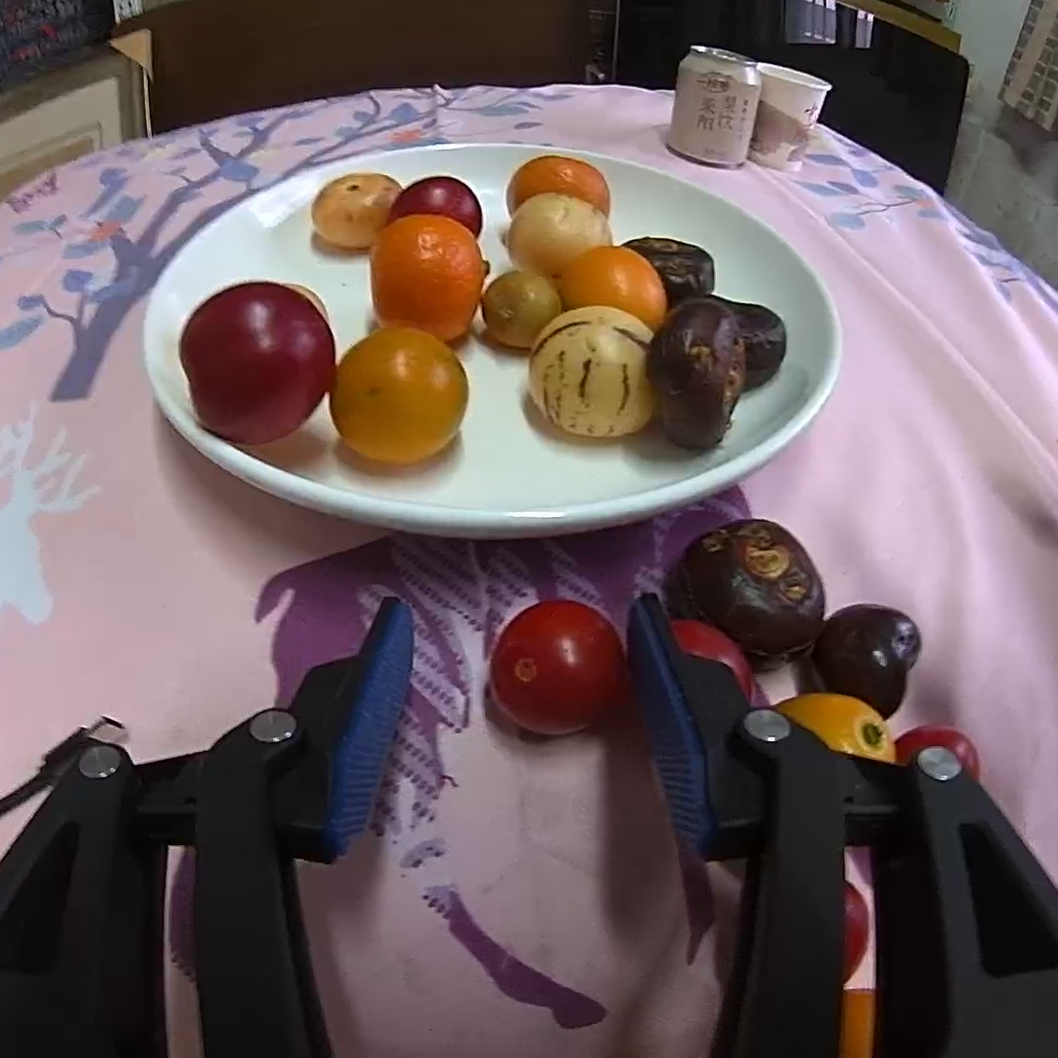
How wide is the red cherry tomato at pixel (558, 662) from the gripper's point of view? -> 28 mm
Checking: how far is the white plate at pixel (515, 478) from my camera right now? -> 169 mm
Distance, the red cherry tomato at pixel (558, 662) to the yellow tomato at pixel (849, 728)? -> 61 mm
